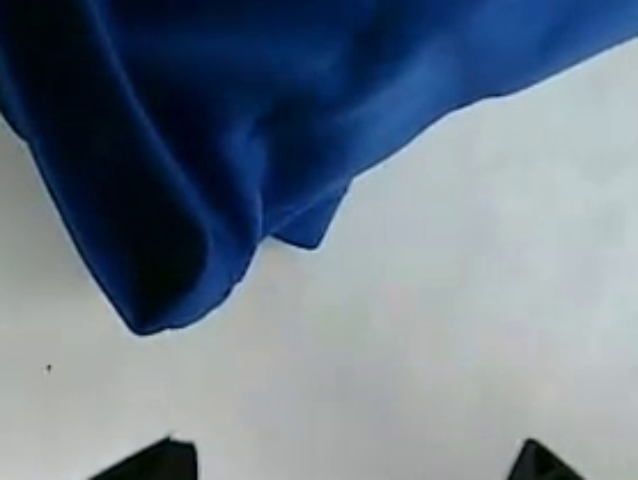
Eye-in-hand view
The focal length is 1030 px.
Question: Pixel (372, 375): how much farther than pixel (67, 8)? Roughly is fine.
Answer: 5 cm.

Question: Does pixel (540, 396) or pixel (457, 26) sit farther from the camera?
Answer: Pixel (540, 396).

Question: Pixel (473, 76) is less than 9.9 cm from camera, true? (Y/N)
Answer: N.

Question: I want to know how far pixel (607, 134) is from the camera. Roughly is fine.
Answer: 20 cm.

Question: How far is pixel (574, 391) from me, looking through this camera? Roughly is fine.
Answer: 21 cm.

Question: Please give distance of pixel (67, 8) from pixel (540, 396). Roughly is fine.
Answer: 12 cm.

